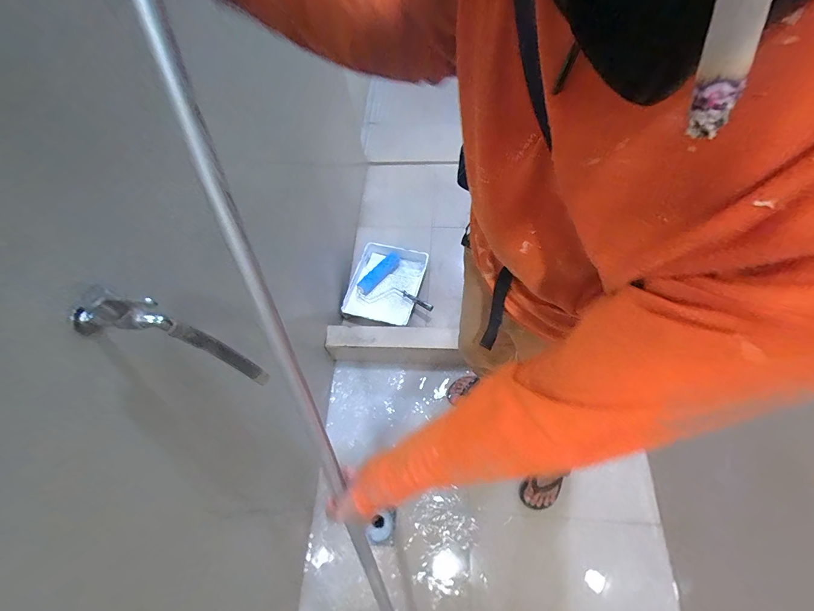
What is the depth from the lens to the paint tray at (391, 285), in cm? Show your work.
Edge pixels: (398, 247), (373, 322)
Actual size parallel to the image plane ≈ 33.0 cm
Apparent size = √((398 − 373)² + (322 − 247)²) = 79 px
Focal length ≈ 360 px
Depth = focal length × actual size / apparent size = 360 × 33.0 / 79 = 150.4 cm
